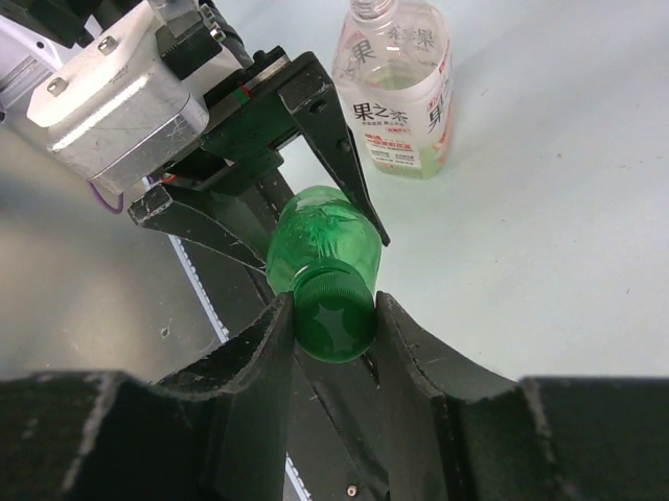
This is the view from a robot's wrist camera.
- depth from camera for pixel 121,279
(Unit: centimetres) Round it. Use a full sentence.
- The estimated depth of pixel 121,279 from the camera is 52 cm.
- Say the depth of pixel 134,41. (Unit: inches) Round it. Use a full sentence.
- The distance between the lens and pixel 134,41 is 5 in.
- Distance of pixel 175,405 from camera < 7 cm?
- Yes
